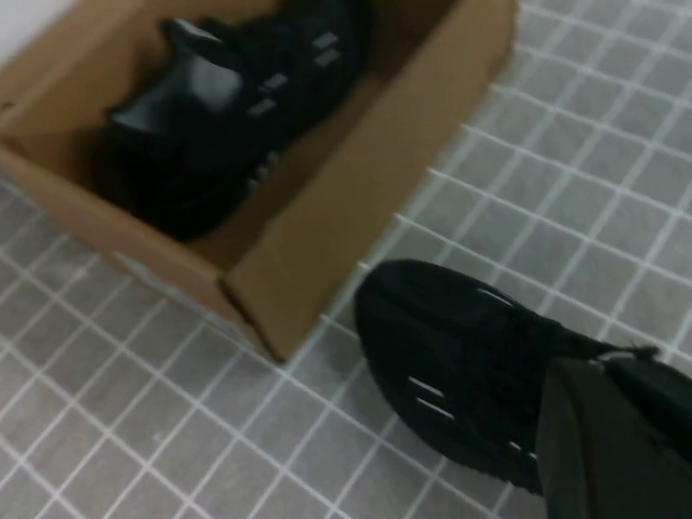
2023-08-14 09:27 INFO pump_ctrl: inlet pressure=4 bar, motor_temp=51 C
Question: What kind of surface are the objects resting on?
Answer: They are on a grey surface with a grid of small square tiles and pale lines.

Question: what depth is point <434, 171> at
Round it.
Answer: 49 cm

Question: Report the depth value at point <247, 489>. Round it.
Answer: 40 cm

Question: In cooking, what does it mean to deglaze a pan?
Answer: It means adding liquid to a hot pan to loosen the browned bits stuck to the bottom.

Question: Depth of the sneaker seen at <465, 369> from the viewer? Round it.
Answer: 35 cm

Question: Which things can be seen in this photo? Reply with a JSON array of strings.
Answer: ["cardboard box", "black shoe in the box", "black shoe outside the box", "grey tiled surface"]

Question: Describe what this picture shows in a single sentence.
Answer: A black shoe lies inside an open cardboard box while another black shoe sits beside it, partly hidden by a dark shape at the edge of the view.

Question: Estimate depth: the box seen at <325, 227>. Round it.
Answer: 39 cm

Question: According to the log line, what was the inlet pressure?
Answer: The inlet pressure was 4 bar.

